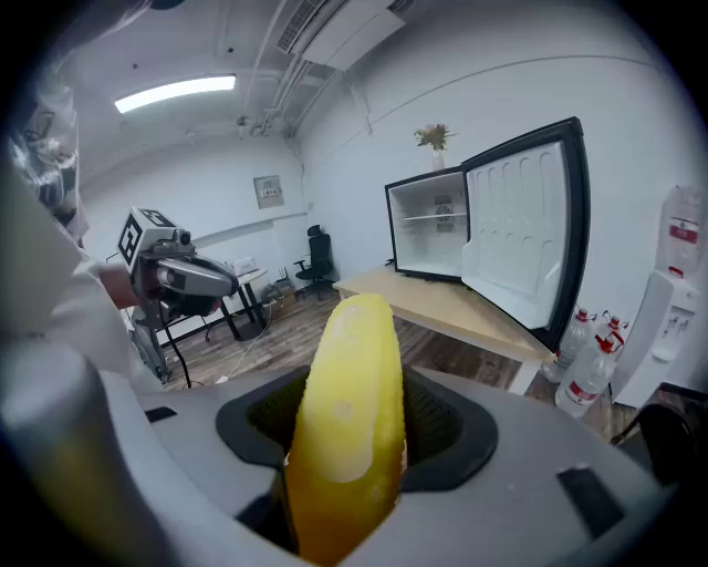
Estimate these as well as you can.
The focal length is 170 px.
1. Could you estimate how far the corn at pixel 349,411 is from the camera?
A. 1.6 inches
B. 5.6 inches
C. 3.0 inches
C
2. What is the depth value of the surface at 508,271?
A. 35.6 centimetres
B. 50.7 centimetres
A
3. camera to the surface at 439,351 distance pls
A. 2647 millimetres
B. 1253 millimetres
B
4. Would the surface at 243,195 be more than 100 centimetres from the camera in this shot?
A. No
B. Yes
B
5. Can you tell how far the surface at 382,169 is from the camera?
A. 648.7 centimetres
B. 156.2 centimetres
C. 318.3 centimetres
B
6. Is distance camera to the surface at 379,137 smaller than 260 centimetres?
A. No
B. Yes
B
